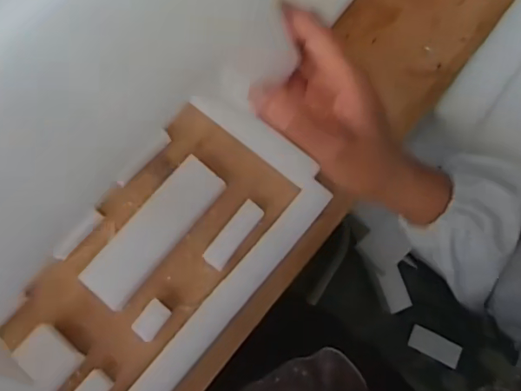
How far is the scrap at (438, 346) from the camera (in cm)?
112.8
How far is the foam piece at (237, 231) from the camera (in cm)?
54.2
